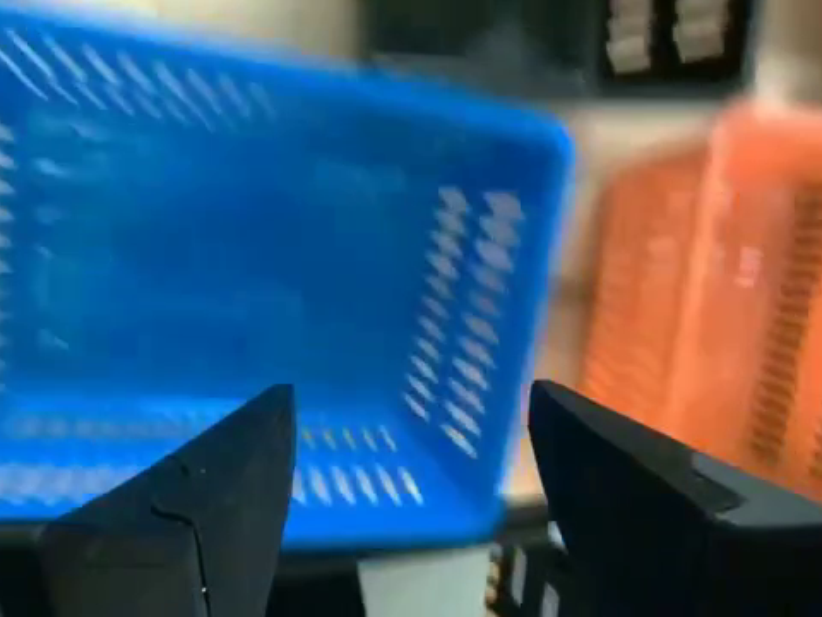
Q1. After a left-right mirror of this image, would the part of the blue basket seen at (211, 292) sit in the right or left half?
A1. Right

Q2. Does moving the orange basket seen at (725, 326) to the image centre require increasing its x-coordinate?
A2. No

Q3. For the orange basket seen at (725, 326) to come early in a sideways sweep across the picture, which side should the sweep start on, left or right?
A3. Right

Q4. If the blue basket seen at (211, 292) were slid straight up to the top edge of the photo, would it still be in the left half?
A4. Yes

